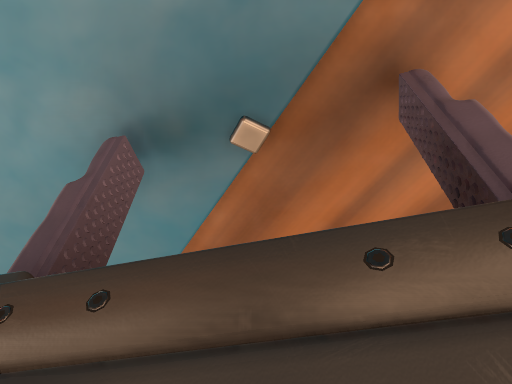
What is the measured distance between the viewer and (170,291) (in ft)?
0.211

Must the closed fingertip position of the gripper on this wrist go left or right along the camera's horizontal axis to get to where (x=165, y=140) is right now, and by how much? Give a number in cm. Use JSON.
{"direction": "left", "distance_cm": 4.3}

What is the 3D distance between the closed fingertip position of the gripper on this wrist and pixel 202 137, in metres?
0.031

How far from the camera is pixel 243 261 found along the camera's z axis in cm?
6.6

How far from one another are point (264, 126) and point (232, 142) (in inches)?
0.64

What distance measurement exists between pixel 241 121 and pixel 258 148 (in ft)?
0.051

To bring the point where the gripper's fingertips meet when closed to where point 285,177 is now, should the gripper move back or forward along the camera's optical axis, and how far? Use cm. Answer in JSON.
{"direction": "forward", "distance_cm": 3.7}

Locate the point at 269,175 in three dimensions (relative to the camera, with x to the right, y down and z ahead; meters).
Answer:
(0.007, -0.008, 0.187)

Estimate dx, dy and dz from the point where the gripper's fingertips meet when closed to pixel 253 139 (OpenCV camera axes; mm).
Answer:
(-3, 3, 13)

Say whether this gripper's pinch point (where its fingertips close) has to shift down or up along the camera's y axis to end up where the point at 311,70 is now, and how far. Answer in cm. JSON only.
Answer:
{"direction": "up", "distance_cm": 2.2}

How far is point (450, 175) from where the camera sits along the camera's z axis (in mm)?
102

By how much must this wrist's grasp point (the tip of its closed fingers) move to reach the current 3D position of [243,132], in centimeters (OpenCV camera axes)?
(-0.7, 0.1, 1.1)

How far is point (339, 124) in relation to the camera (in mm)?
168

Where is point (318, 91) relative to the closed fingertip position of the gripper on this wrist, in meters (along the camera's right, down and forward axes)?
(0.026, -0.017, 0.007)

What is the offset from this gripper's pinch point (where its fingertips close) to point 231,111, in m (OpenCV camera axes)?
(-0.012, -0.008, 0.008)

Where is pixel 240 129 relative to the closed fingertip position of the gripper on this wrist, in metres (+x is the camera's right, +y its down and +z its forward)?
(-0.008, -0.001, 0.010)

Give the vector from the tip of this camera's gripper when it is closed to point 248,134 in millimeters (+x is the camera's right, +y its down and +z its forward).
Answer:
(-5, 1, 12)

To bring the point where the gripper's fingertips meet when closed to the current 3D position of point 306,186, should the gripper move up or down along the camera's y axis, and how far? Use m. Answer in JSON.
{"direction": "down", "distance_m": 0.024}

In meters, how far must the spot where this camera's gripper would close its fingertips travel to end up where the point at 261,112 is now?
0.011
